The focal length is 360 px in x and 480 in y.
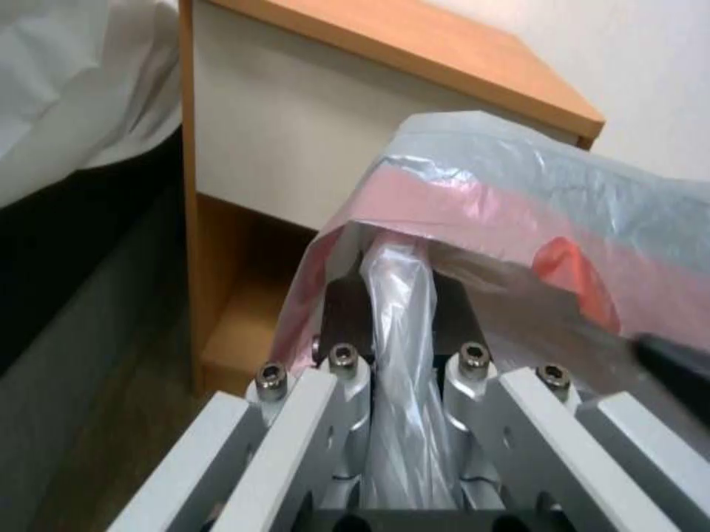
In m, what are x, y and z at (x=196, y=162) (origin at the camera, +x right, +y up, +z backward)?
(-0.164, 0.081, -0.375)

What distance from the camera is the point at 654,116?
2.027 feet

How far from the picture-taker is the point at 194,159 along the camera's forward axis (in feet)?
1.226

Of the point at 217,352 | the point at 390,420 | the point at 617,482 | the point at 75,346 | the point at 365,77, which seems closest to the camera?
the point at 617,482

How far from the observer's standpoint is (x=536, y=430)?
0.070m

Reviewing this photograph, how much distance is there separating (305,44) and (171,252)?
483 mm

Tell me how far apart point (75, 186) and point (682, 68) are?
85.4 centimetres

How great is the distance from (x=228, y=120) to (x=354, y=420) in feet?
1.036

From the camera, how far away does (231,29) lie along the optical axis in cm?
31.3

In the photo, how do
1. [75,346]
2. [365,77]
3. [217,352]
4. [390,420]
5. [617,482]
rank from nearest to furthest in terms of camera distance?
[617,482] → [390,420] → [365,77] → [75,346] → [217,352]

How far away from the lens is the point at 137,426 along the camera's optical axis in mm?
499

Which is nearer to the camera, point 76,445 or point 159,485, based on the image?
point 159,485

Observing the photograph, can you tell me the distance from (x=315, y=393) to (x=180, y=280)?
660 mm

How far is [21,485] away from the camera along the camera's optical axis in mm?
386

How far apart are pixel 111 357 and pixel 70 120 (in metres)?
0.340

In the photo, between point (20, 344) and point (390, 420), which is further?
point (20, 344)

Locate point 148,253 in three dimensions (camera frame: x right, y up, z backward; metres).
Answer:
(-0.336, 0.015, -0.587)

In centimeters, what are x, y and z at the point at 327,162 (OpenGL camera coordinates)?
(-2.7, 7.7, -35.7)

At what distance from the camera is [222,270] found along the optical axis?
53.4cm

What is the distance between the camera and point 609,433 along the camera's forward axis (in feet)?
0.242

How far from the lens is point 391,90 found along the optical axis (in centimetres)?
31.9

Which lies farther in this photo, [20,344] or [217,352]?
[217,352]

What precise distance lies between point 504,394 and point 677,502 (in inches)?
1.20
